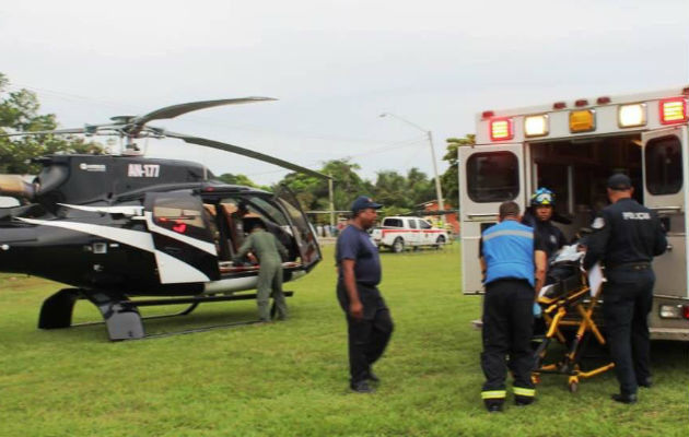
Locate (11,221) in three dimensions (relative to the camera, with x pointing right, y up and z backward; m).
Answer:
(-4.55, -0.04, -9.28)

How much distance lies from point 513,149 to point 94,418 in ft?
15.2

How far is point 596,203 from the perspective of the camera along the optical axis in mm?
8930

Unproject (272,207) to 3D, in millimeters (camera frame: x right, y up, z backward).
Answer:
(-1161, 186, -11000)

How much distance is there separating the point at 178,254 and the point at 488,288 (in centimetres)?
548

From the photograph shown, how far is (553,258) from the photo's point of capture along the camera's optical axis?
646 centimetres

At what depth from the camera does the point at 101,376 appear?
6.92m

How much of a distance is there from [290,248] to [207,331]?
2.49 metres

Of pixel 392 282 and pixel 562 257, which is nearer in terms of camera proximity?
pixel 562 257

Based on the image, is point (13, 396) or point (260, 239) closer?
point (13, 396)

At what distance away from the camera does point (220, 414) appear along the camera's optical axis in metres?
5.38

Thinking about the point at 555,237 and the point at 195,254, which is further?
the point at 195,254

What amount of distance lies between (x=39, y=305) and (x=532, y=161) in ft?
36.0

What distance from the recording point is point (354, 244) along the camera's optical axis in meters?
5.83

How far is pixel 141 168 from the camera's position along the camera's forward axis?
10.1 m

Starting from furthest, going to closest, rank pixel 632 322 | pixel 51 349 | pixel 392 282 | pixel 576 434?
pixel 392 282 > pixel 51 349 > pixel 632 322 > pixel 576 434

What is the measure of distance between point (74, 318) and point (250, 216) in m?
3.64

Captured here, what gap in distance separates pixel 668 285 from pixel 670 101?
1618mm

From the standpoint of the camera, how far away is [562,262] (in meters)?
6.29

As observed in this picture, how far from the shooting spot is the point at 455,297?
41.0 feet

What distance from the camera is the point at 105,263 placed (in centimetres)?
940

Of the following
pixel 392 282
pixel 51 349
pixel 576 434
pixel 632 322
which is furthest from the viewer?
pixel 392 282

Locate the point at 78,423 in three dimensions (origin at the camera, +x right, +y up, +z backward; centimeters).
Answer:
(-207, -159, -528)
